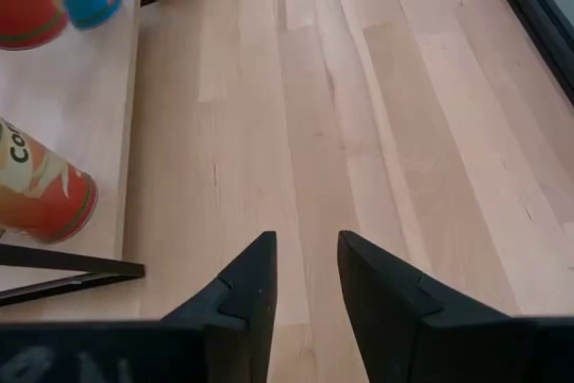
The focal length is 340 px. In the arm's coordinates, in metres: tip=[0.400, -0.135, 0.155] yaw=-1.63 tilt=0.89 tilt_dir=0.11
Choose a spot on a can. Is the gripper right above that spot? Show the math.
Can: pixel (10, 184)
Going straight down, the gripper lands at: (339, 324)
Gap right in the image ≈ -0.195 m
Gap up in the image ≈ 0.071 m
Image right, in the arm's axes = (cos(yaw), sin(yaw)) = (cos(-1.63), sin(-1.63)) = (-0.059, -0.998)
Image up, in the arm's axes = (-sin(yaw), cos(yaw)) = (0.998, -0.059)
Move = gap right × image right + gap up × image up = -0.195 × (-0.059, -0.998) + 0.071 × (0.998, -0.059) = (0.082, 0.190) m
Goal = tip + move = (0.400, -0.135) + (0.082, 0.190) = (0.482, 0.055) m
Length of the move = √(0.082² + 0.190²) = 0.207 m
Lined up (within 0.02 m)? 0.207 ≥ 0.02, so no
